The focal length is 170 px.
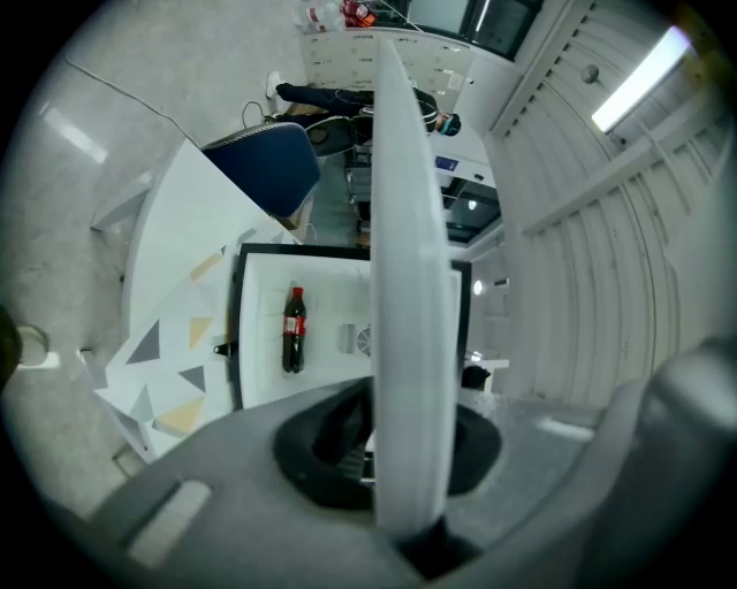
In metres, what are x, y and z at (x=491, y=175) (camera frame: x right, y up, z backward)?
(2.605, 2.601, -2.976)

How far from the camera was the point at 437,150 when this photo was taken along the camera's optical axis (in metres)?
2.682

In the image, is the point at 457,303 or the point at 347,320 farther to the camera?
the point at 347,320

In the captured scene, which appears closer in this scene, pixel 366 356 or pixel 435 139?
pixel 366 356

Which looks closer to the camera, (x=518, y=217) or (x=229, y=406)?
(x=229, y=406)

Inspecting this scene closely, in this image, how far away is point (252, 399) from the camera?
1.100 feet

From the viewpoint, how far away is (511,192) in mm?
1857

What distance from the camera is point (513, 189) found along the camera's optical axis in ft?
6.042

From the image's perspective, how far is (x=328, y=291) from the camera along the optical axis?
0.530m

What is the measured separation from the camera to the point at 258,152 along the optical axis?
0.390 m

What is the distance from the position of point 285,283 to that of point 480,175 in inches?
177.31

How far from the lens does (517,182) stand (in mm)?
1782

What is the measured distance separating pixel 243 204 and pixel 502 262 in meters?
6.095

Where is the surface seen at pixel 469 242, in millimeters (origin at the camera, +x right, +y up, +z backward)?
(3700, 1952, -6084)

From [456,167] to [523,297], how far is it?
3.039 m

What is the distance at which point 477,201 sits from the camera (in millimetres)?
4167

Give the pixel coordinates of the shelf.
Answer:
(407, 229)

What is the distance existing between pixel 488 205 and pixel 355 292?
18.440ft
